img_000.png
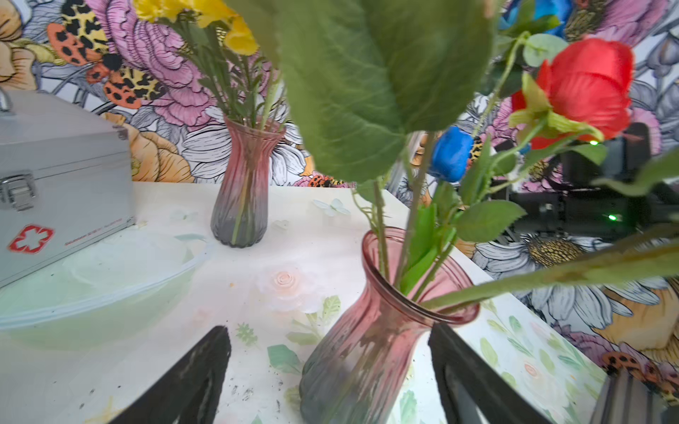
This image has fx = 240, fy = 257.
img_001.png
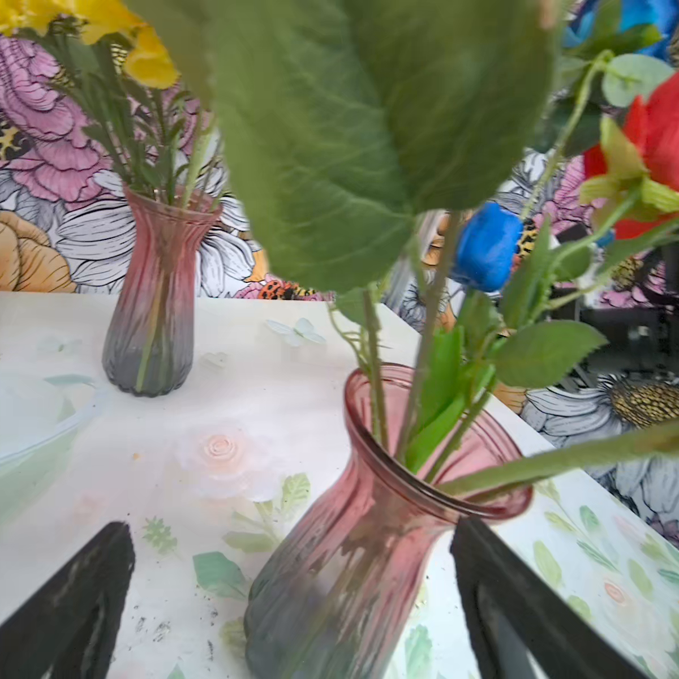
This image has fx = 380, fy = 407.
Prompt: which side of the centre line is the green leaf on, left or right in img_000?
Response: Right

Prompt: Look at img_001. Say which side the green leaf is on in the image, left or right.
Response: Right

